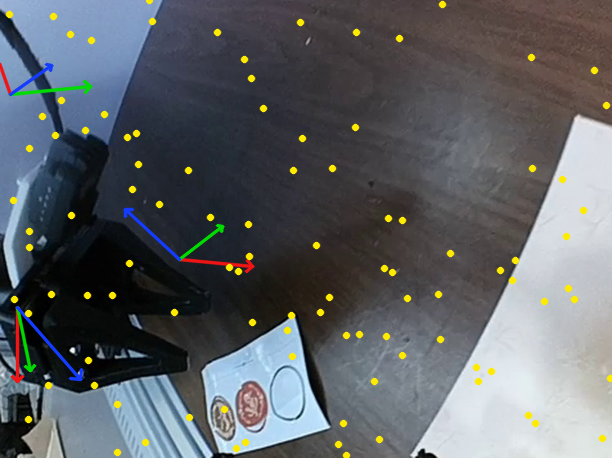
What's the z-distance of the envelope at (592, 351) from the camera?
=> About 5.1 inches
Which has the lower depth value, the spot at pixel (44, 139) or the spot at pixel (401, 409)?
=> The spot at pixel (401, 409)
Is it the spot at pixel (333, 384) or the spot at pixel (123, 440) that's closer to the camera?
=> The spot at pixel (333, 384)
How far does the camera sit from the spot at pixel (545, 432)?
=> About 5.3 inches
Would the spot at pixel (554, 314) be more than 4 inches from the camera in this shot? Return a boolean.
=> True
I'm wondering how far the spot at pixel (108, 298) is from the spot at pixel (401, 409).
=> About 7.5 inches
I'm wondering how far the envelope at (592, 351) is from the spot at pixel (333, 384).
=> About 5.2 inches
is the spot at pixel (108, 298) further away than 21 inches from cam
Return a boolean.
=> False
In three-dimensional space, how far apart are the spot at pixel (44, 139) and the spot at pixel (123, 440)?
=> About 17.1 inches
